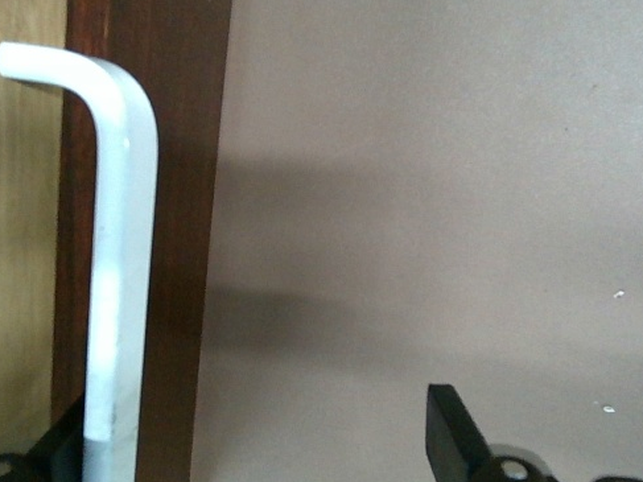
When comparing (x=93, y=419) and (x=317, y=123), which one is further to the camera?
(x=317, y=123)

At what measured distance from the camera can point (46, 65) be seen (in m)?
0.111

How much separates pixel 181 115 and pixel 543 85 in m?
0.157

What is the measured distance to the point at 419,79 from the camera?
23.5 centimetres

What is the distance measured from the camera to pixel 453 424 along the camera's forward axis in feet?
0.424

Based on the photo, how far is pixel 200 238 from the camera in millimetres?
249

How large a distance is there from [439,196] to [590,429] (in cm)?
13.2

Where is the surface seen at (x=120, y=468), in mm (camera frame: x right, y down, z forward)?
(-51, 57, 130)

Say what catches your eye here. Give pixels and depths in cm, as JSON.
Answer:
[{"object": "bar", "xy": [120, 291], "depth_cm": 11.7}]

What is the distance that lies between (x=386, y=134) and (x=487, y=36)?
62 millimetres

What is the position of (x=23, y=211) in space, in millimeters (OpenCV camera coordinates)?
(-78, -8, 131)

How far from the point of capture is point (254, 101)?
25.4cm

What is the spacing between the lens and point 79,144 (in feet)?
0.455

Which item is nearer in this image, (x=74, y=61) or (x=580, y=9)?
(x=74, y=61)

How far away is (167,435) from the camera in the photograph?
24.1cm

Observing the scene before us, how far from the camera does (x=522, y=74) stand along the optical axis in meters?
0.225

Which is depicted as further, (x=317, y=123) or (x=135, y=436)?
(x=317, y=123)

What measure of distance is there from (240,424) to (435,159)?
0.180 metres
